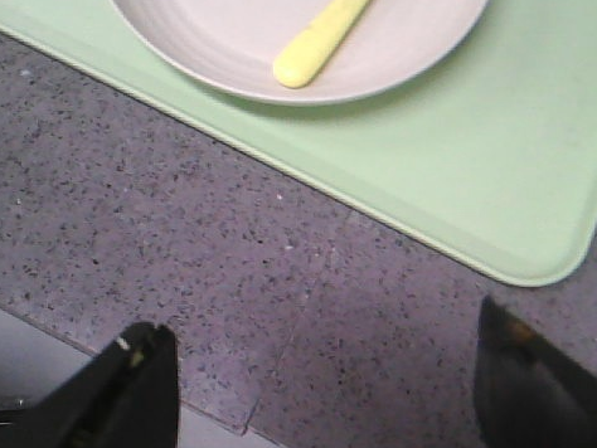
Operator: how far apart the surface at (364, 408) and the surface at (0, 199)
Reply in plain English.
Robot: That's roughly 208 millimetres.
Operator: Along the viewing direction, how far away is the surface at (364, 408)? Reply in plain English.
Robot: Estimated at 294 millimetres.
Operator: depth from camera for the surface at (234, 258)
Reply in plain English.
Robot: About 314 millimetres.
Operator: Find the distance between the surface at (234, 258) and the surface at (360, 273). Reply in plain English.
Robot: 64 millimetres
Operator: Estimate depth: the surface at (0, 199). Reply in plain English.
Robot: The camera is 320 millimetres from the surface at (0, 199).
